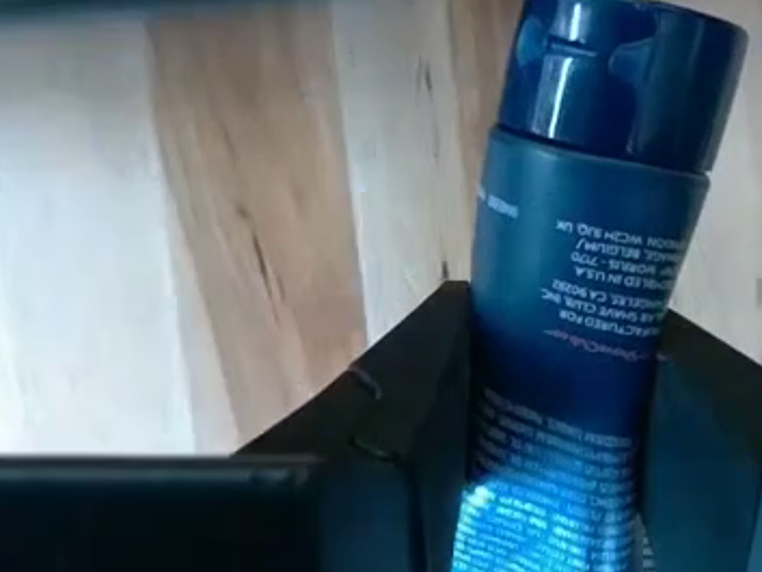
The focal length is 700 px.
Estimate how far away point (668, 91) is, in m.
0.074
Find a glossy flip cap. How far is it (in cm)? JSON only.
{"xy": [627, 61], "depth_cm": 7.4}
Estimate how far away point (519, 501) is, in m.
0.085
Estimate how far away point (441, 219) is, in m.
0.156
